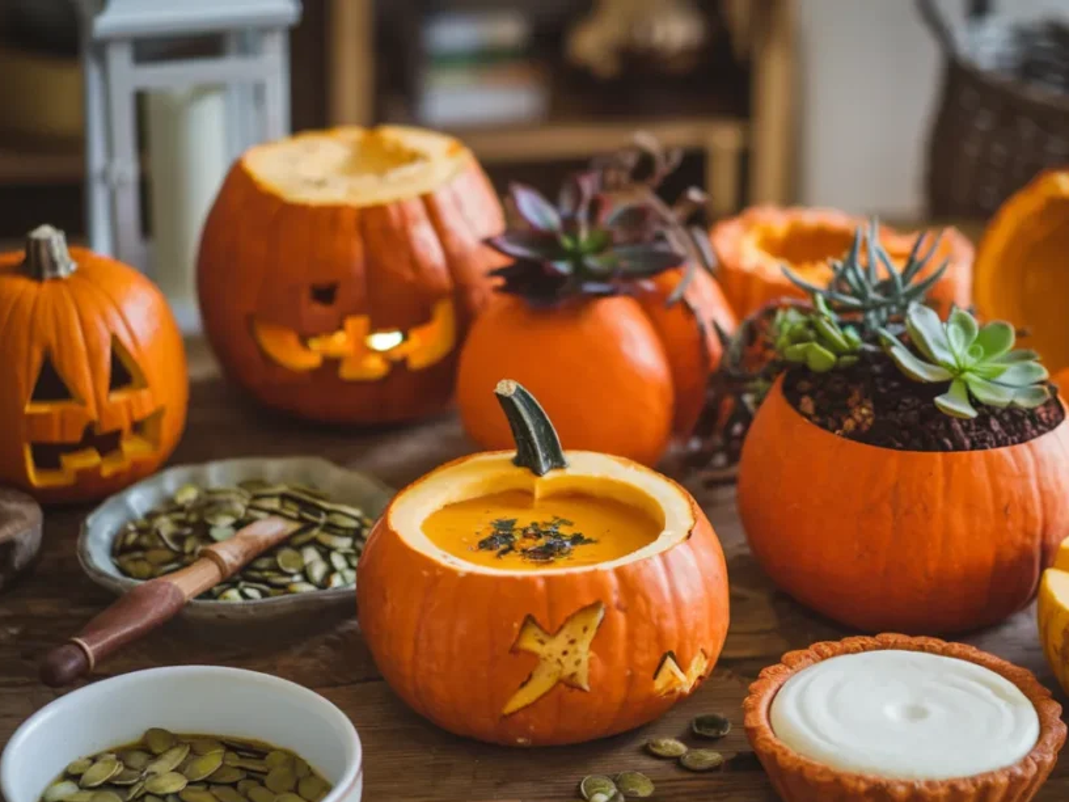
- The pumpkin planter with succulents at (904,456): how wide (inches)? Just the number.
= 6.9
- Which of the hollowed pumpkin with lid removed at (543,592) and the gray ceramic dish at (215,478) is at the front, depth-wise?
= hollowed pumpkin with lid removed
- The hollowed pumpkin with lid removed at (543,592) — how wide is it in reality (inches)? Just the number.
= 6.4
- Measure the gray ceramic dish at (215,478) for me, longest side. (in inches) Just the number.
= 6.5
